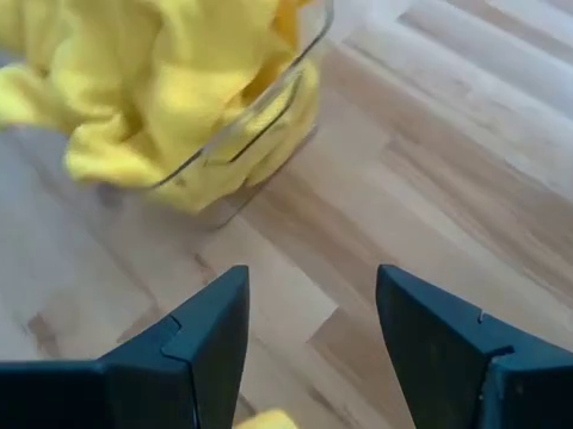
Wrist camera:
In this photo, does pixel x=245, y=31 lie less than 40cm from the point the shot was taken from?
yes
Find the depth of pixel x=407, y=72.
32.8cm
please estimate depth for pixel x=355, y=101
32.6cm
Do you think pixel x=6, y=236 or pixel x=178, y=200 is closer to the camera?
pixel x=178, y=200
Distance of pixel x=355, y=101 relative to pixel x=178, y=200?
17.7cm
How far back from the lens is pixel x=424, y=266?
27.1cm
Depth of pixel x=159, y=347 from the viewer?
6.1cm
